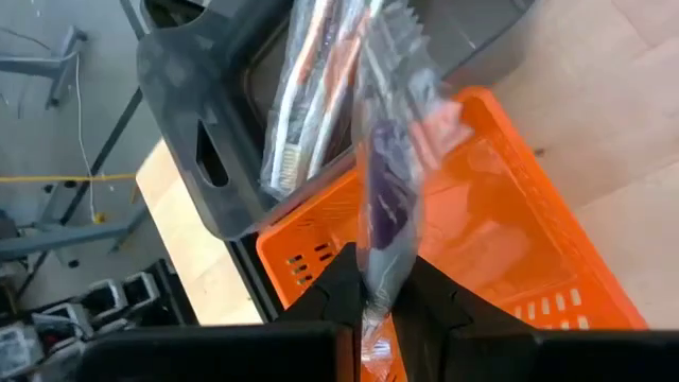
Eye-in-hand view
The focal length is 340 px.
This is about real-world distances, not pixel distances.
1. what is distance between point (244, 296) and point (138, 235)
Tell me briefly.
They're about 6ft apart.
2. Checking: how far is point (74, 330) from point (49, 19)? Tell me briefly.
That's roughly 7ft.
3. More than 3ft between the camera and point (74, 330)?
yes
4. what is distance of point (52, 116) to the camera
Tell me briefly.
Roughly 8ft from the viewpoint.
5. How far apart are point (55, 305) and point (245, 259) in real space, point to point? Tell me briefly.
6ft
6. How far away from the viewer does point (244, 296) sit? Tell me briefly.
Around 1ft.
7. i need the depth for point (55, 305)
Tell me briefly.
The depth is 5ft.
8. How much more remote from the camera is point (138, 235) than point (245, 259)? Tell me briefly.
Close to 5ft.
